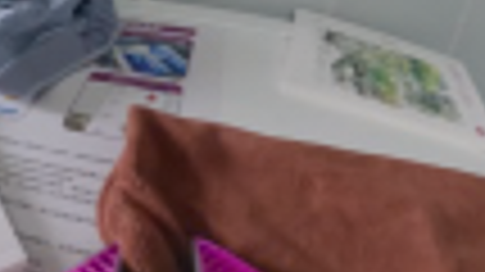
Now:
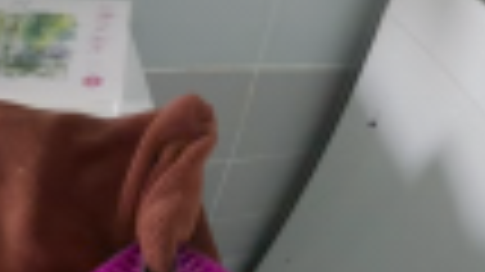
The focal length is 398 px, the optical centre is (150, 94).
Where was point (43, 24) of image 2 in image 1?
[421, 70]
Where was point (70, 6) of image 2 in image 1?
[427, 57]
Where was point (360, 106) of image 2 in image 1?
out of view
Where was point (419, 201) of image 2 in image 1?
out of view
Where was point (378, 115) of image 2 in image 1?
out of view
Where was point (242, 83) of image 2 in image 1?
out of view
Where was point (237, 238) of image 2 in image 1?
out of view
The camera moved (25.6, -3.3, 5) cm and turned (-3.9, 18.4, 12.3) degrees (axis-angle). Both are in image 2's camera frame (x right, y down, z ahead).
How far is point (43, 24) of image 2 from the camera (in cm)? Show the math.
Same point in image 1: (421, 70)
Lens distortion: too large to triangulate
Depth ~ 37.5 cm
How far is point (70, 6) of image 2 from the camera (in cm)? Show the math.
Same point in image 1: (427, 57)
Lens distortion: too large to triangulate
Depth ~ 40.7 cm
